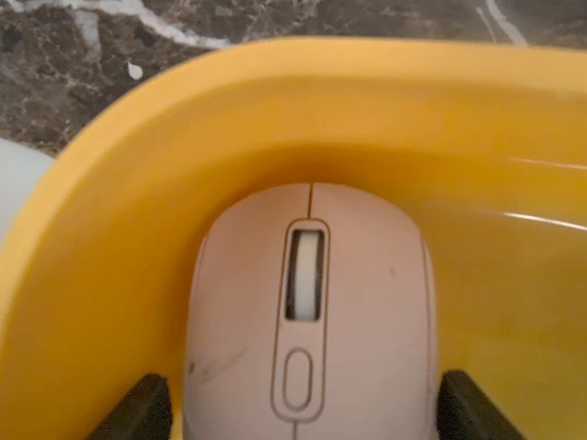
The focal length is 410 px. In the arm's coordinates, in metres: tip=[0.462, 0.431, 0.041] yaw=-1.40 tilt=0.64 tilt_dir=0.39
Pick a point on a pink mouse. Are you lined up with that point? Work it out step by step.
Pink mouse: at (309, 342)
Spot straight below the gripper: (305, 395)
Error right in the image ≈ 0.004 m
Error up in the image ≈ 0.015 m
Image right, in the arm's axes = (cos(yaw), sin(yaw)) = (cos(-1.40), sin(-1.40)) = (0.170, -0.985)
Image up, in the arm's axes = (-sin(yaw), cos(yaw)) = (0.985, 0.170)
Move = error right · image right + error up · image up = 0.004 · (0.170, -0.985) + 0.015 · (0.985, 0.170) = (0.015, -0.001) m
New position = tip + move = (0.462, 0.431) + (0.015, -0.001) = (0.477, 0.430) m
Length of the move = √(0.015² + (-0.001)²) = 0.015 m
Lined up (within 0.02 m)? 0.015 < 0.02, so yes
